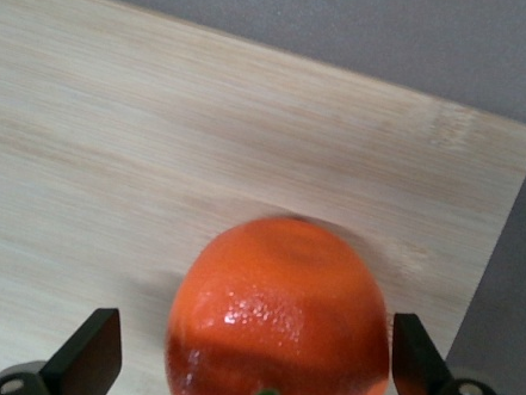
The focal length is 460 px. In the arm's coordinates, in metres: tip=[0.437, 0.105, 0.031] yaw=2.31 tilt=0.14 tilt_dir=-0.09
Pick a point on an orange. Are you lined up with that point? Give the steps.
Orange: at (278, 337)
Going straight down, the gripper lands at: (257, 338)
Offset right in the picture ≈ 0.011 m
Offset up in the picture ≈ 0.018 m
Picture right, in the arm's axes = (cos(yaw), sin(yaw)) = (cos(2.31), sin(2.31)) = (-0.674, 0.739)
Picture up, in the arm's axes = (-sin(yaw), cos(yaw)) = (-0.739, -0.674)
Move = offset right × picture right + offset up × picture up = 0.011 × (-0.674, 0.739) + 0.018 × (-0.739, -0.674) = (-0.021, -0.004) m
New position = tip + move = (0.437, 0.105) + (-0.021, -0.004) = (0.416, 0.101) m
Length of the move = √((-0.021)² + (-0.004)²) = 0.021 m
Lined up (within 0.02 m)? 0.021 ≥ 0.02, so no
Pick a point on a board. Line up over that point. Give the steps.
Board: at (87, 135)
Going straight down, the gripper lands at: (257, 338)
Offset right in the picture ≈ -0.069 m
Offset up in the picture ≈ 0.071 m
Picture right, in the arm's axes = (cos(yaw), sin(yaw)) = (cos(2.31), sin(2.31)) = (-0.674, 0.739)
Picture up, in the arm's axes = (-sin(yaw), cos(yaw)) = (-0.739, -0.674)
Move = offset right × picture right + offset up × picture up = -0.069 × (-0.674, 0.739) + 0.071 × (-0.739, -0.674) = (-0.006, -0.099) m
New position = tip + move = (0.437, 0.105) + (-0.006, -0.099) = (0.431, 0.006) m
Length of the move = √((-0.006)² + (-0.099)²) = 0.099 m
Lined up already (within 0.02 m)? 0.099 ≥ 0.02, so no
